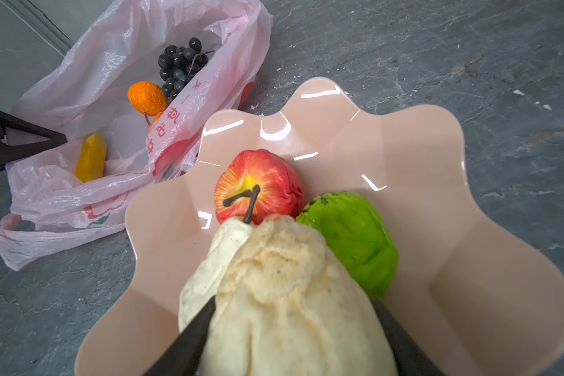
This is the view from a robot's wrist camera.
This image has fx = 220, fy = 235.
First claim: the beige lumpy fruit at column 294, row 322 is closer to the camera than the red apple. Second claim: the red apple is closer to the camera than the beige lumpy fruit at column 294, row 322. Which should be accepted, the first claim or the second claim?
The first claim
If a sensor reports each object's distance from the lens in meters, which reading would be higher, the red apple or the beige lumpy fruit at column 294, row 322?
The red apple
